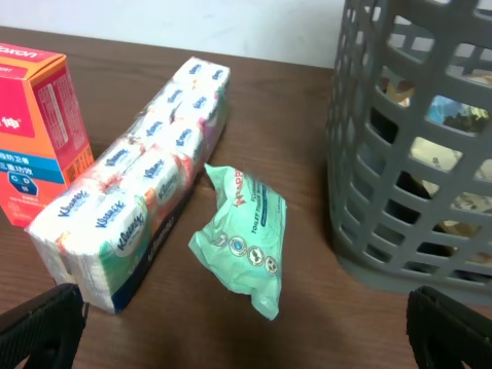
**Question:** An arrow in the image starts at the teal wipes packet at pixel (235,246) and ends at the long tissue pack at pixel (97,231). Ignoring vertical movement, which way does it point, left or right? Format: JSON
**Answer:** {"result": "left"}

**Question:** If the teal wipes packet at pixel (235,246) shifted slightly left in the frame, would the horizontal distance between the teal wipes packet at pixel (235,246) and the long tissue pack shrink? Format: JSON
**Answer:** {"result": "yes"}

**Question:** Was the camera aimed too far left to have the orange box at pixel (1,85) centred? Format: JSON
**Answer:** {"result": "no"}

